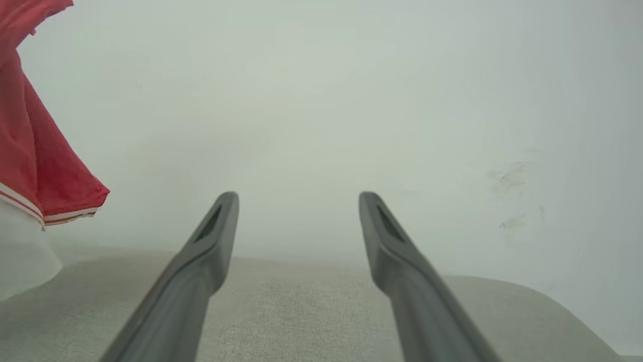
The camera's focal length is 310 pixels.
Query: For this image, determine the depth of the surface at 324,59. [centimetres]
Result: Around 54.4 cm
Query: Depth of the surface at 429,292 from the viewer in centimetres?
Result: Around 6.9 cm
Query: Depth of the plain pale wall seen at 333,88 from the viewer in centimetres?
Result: Around 55.7 cm
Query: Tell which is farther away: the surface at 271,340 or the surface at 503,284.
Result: The surface at 503,284
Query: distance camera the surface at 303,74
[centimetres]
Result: Around 55.2 cm
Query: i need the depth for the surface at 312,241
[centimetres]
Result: Around 63.8 cm
